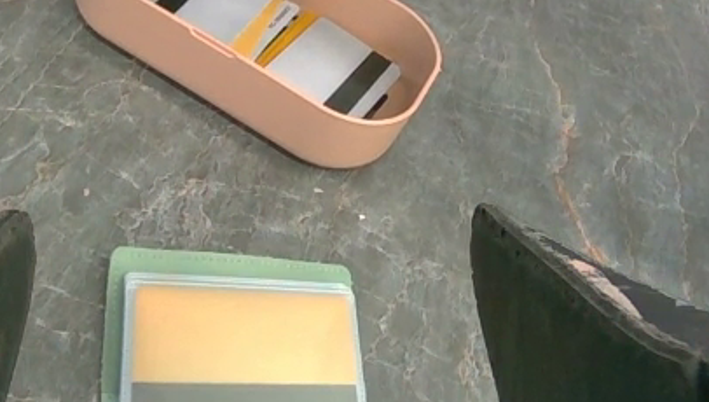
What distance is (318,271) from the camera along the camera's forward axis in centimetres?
32.8

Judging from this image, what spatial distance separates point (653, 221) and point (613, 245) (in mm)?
39

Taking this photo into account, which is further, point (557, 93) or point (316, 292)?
point (557, 93)

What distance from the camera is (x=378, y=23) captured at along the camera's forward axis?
40.9 centimetres

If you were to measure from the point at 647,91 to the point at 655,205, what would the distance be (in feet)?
0.329

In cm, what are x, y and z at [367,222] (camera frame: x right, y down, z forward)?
(0.5, 1.0, 36.7)

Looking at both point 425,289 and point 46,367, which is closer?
point 46,367

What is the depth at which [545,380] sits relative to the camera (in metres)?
0.117

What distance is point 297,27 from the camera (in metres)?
0.407

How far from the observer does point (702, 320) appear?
9.7 centimetres

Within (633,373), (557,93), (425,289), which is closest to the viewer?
(633,373)

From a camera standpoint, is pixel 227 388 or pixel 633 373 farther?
pixel 227 388

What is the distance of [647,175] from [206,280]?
0.285 meters

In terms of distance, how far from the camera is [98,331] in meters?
0.288

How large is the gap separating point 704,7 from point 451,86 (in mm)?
287

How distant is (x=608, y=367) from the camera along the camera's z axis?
9.7cm

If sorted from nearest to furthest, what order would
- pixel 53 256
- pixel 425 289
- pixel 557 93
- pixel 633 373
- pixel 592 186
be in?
1. pixel 633 373
2. pixel 53 256
3. pixel 425 289
4. pixel 592 186
5. pixel 557 93

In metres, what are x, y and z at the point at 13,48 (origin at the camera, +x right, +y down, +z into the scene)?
(-0.166, -0.074, 0.346)

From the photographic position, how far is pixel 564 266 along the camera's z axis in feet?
0.371

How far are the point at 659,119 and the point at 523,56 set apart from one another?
0.095 meters

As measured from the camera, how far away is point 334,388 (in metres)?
0.294

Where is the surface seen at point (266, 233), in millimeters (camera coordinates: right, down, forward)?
(-41, 14, 342)

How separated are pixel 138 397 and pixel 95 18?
18.7 centimetres
